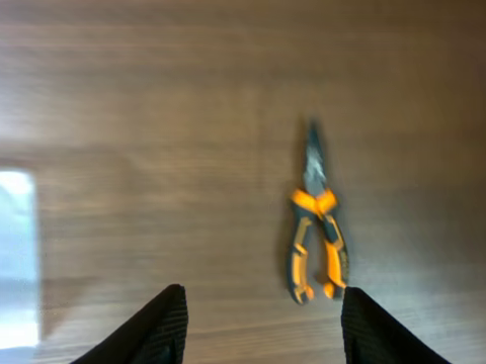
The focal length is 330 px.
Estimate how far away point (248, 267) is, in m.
0.303
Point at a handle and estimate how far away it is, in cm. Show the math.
Position in the image: (301, 289)
Edges: (299, 303), (303, 192)
Apparent size = √((303 − 299)² + (303 − 192)²) = 111 px
Physical size ≈ 10.0 cm
Distance from the camera = focal length × physical size ÷ apparent size = 330 × 10.0 ÷ 111 = 29.7 cm
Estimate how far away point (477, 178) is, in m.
0.319
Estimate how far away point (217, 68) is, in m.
0.272
